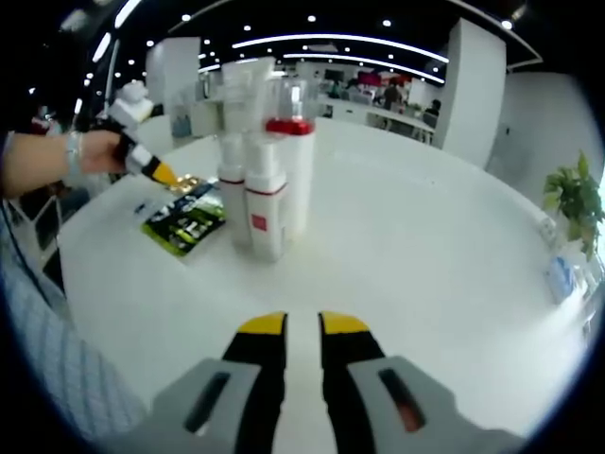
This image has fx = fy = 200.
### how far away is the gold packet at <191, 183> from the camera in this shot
It's 31.7 cm away.

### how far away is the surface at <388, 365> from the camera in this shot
It's 5.6 cm away.

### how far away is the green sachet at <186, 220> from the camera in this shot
It's 23.3 cm away.

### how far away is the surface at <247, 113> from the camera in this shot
It's 14.8 cm away.

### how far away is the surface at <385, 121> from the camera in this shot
It's 258.7 cm away.

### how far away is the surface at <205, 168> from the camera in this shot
It's 37.1 cm away.

